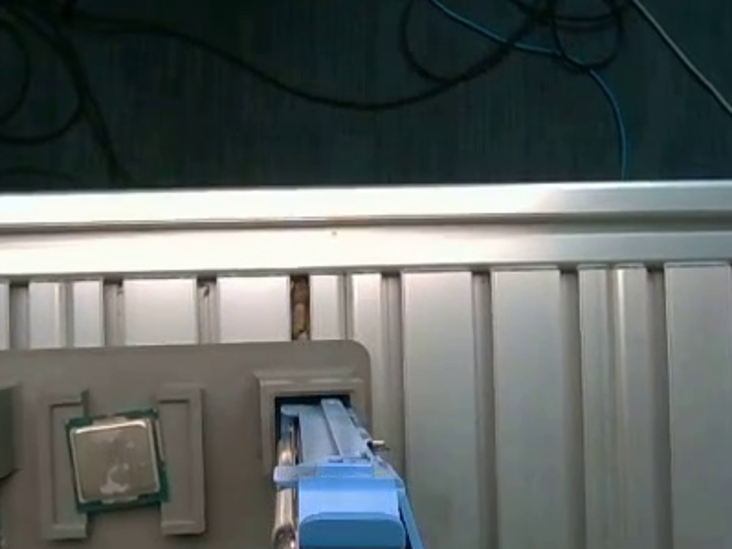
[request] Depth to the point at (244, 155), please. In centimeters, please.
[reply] 117.7
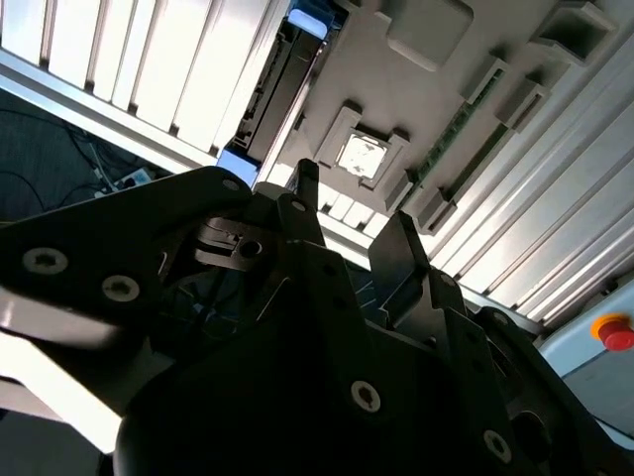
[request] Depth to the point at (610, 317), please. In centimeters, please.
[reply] 38.0
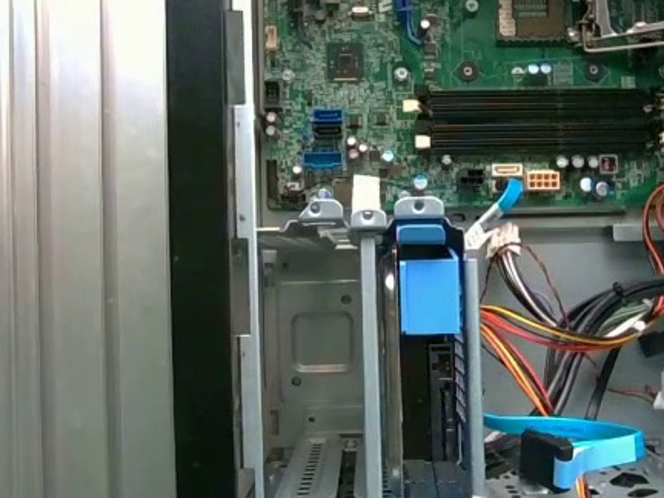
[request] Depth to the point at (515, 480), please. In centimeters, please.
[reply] 30.4
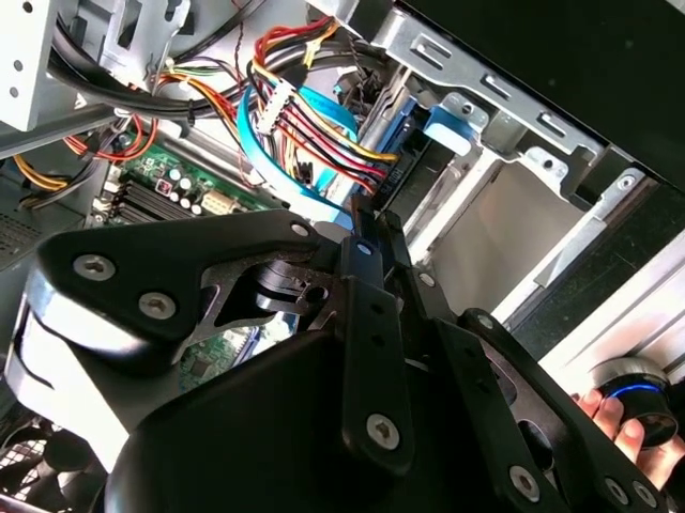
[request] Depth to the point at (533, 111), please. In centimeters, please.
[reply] 13.5
